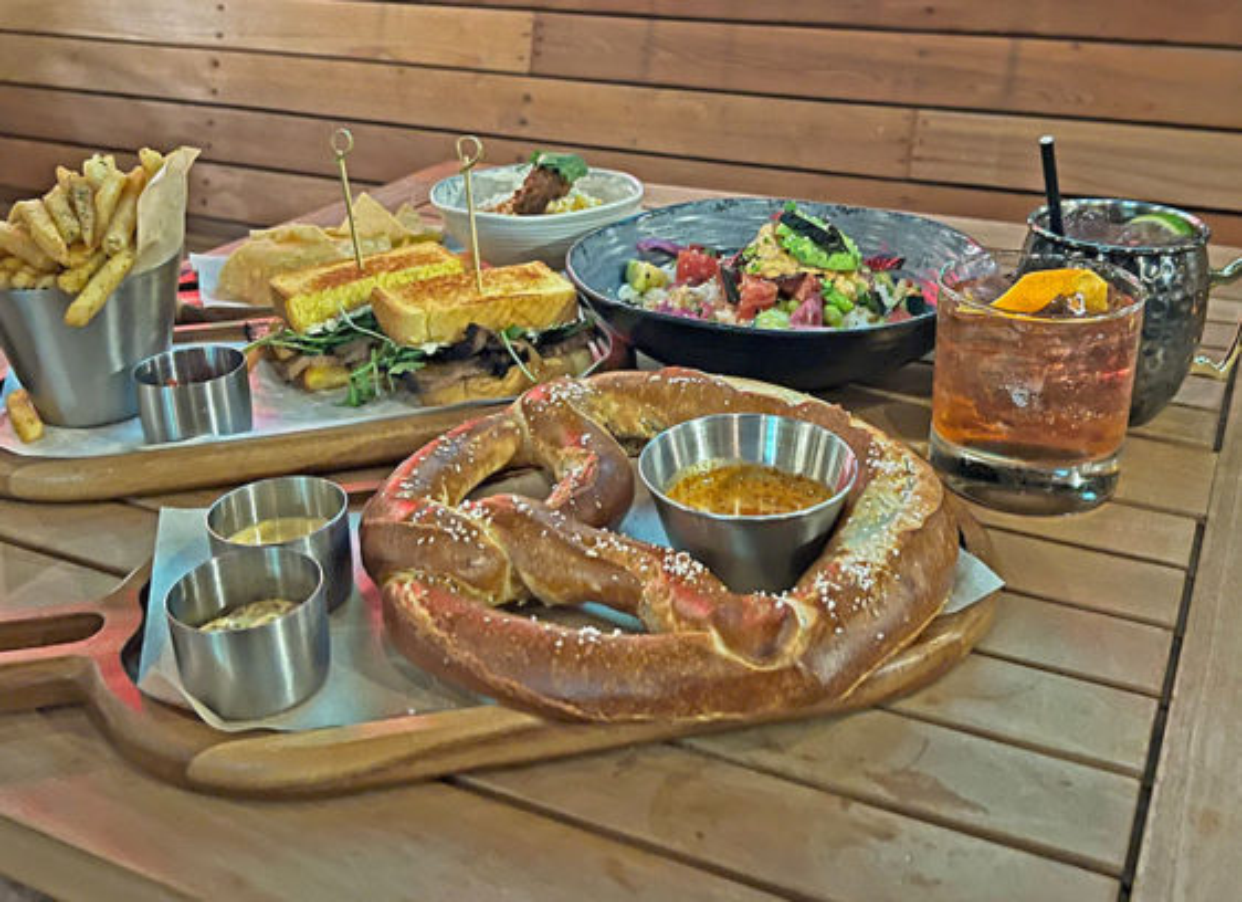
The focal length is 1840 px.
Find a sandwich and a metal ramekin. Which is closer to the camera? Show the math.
Sandwich: pixel (429, 330), depth ≈ 92.7 cm
Metal ramekin: pixel (743, 533), depth ≈ 70.8 cm
Depths: 70.8 < 92.7
Closer to the camera: metal ramekin
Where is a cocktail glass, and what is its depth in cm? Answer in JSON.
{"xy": [1033, 381], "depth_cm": 77.4}
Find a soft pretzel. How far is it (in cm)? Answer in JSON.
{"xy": [641, 578], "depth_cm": 69.6}
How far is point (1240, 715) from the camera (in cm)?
67.3
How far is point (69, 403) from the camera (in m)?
0.870
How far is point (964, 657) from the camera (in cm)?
70.8
